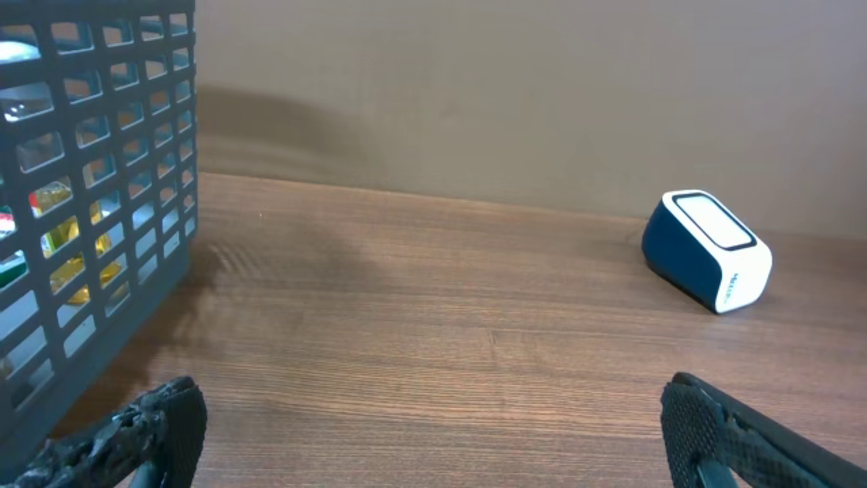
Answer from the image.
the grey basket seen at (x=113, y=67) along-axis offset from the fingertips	19.0 centimeters
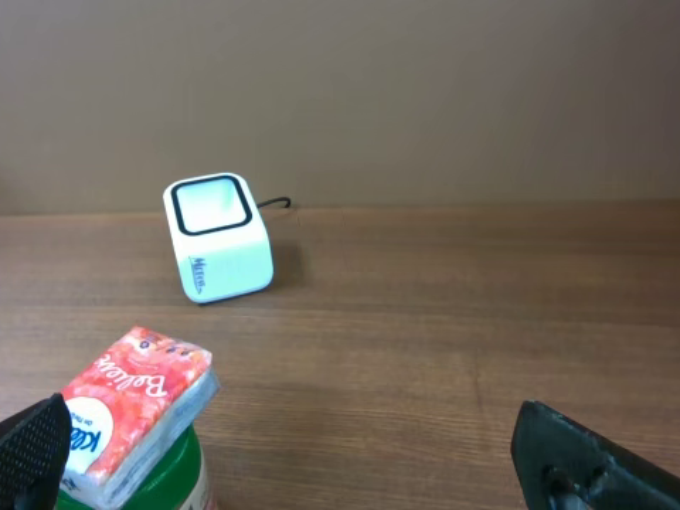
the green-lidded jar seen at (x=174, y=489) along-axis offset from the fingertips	6.1 centimeters
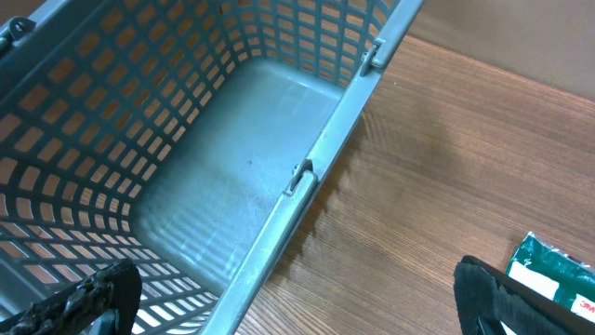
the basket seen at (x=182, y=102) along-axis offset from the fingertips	36.7 centimeters
